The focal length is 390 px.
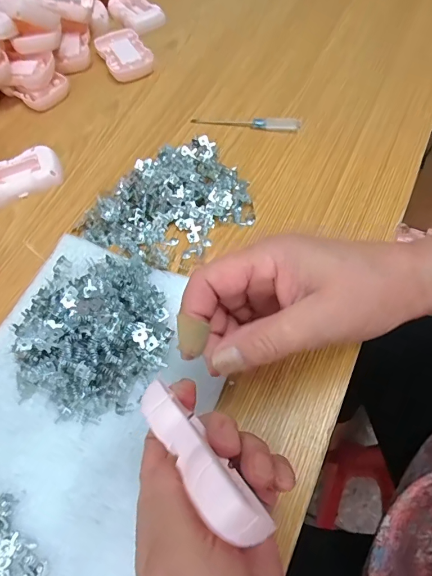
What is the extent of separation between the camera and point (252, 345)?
0.202 meters

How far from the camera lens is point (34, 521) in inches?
9.82

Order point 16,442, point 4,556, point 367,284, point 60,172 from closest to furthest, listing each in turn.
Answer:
point 367,284 < point 4,556 < point 16,442 < point 60,172

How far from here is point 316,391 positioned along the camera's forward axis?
284 millimetres

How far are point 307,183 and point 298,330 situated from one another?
230 millimetres

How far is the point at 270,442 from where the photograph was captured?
269mm

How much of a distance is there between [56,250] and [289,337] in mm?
246

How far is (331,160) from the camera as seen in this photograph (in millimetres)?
405

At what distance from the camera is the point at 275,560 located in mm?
213

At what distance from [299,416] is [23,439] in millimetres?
195

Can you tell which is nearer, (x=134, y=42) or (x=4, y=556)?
(x=4, y=556)

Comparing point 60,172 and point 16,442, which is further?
point 60,172

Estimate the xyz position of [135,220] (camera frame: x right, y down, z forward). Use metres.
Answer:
(-0.075, -0.062, 0.361)

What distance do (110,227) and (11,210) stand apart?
114 mm

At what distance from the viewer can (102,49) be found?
501mm

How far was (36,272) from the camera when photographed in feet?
1.142

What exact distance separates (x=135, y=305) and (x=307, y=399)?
0.478ft

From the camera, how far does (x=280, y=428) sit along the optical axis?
274 millimetres

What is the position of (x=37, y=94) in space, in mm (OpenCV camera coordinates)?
(-212, -230, 464)

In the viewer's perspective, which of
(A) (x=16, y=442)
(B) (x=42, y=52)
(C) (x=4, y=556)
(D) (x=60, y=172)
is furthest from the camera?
(B) (x=42, y=52)

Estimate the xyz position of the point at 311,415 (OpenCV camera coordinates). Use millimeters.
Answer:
(68, 90, 277)

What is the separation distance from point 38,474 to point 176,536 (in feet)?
0.446
